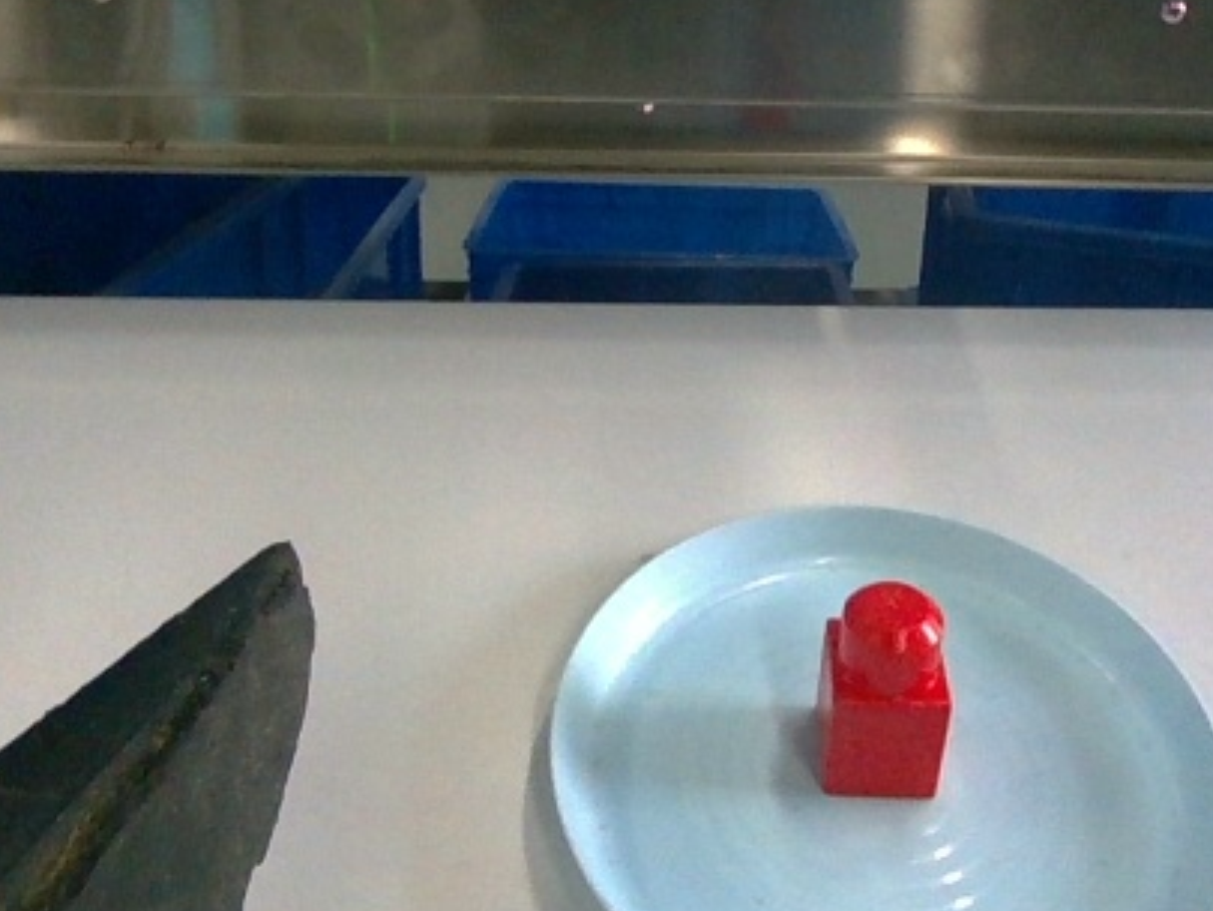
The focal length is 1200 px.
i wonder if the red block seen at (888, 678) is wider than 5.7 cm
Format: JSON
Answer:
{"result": false}
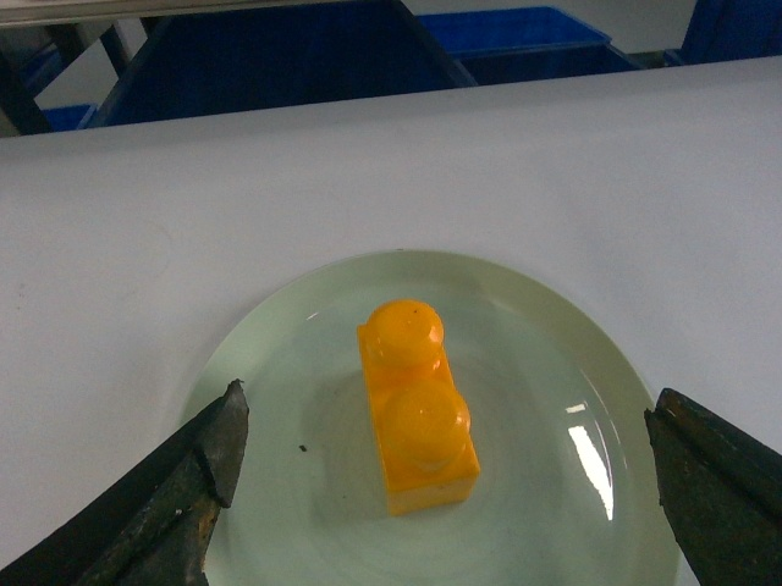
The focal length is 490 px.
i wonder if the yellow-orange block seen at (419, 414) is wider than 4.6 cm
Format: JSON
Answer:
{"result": false}
